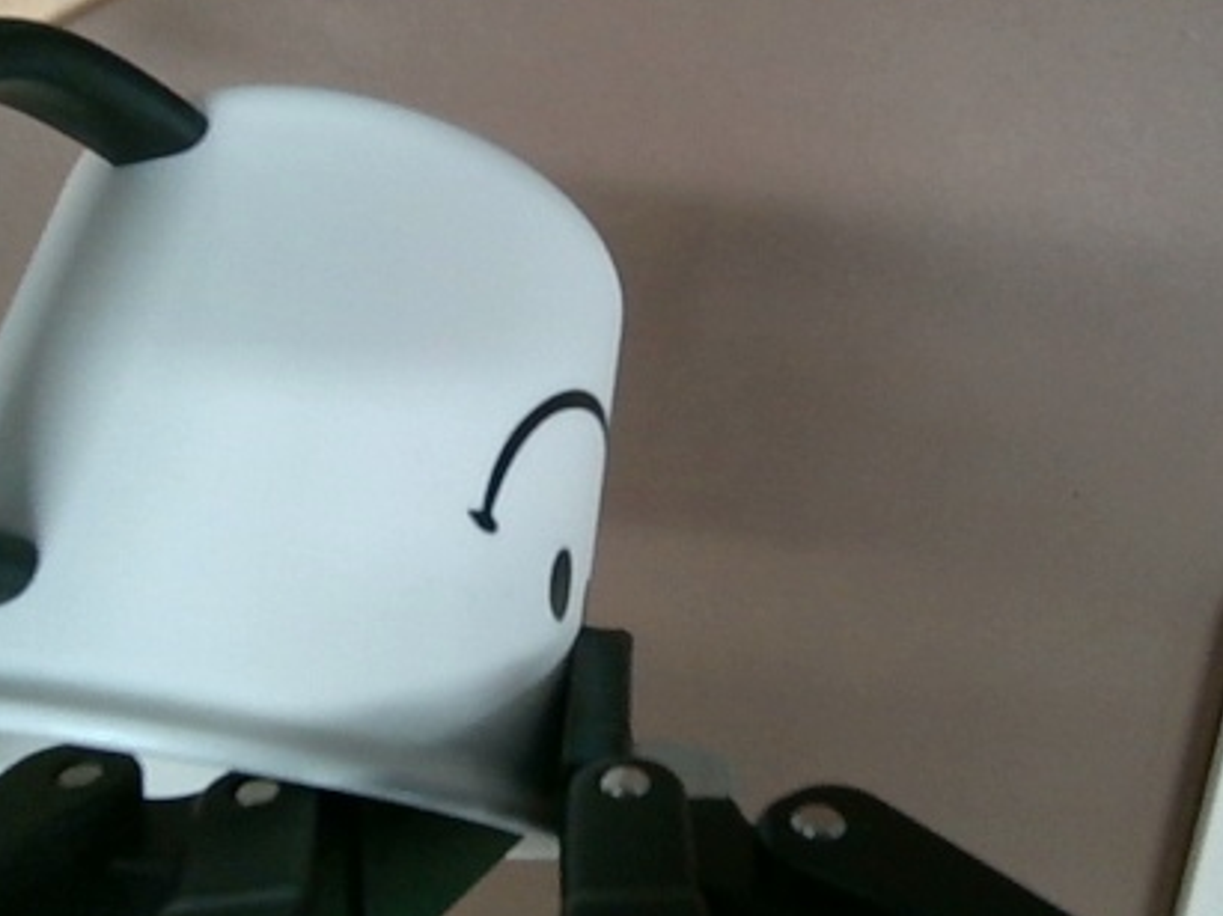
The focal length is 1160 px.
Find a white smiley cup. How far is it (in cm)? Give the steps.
Position in the image: (257, 513)
Edge pixels: (112, 749), (185, 104)
Apparent size = √((185 - 112)² + (749 - 104)²) = 649 px
Actual size ≈ 7.1 cm
Distance from the camera = focal length × actual size / apparent size = 1160 × 7.1 / 649 = 12.7 cm
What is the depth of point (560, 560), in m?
0.141
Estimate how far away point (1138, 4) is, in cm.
44.5
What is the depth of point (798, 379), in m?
0.453
